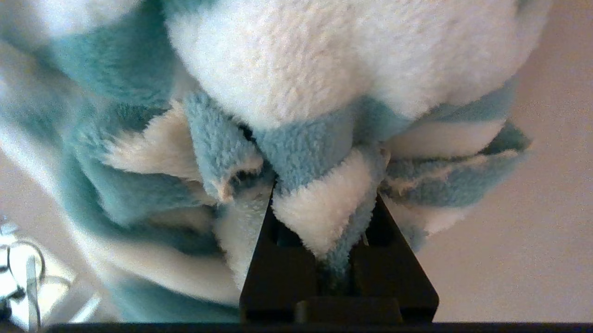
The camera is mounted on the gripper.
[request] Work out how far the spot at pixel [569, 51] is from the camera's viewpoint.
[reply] In this image, the depth of the spot at pixel [569, 51] is roughly 14 cm.
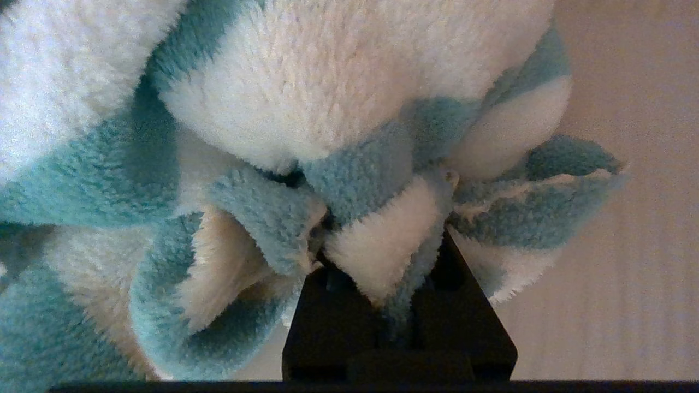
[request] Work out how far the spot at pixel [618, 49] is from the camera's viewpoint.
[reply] In this image, the depth of the spot at pixel [618, 49] is roughly 13 cm.
